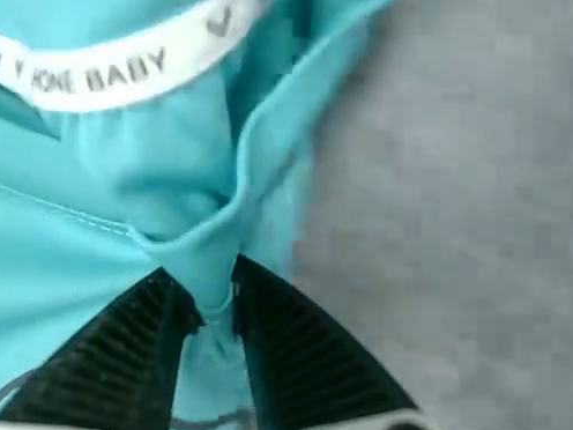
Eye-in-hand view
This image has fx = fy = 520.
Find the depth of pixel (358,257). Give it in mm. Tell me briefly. Measured from the camera, pixel (358,257) is 154 mm away.
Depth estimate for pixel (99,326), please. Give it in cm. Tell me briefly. The camera is separated from pixel (99,326) by 10 cm.
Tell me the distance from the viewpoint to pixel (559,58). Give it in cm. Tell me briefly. The z-distance from the camera to pixel (559,58) is 14 cm.
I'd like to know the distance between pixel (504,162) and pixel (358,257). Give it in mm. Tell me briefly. The real-world distance between pixel (504,162) and pixel (358,257) is approximately 46 mm.
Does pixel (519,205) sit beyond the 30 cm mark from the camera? No.
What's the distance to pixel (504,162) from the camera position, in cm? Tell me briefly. The camera is separated from pixel (504,162) by 15 cm.
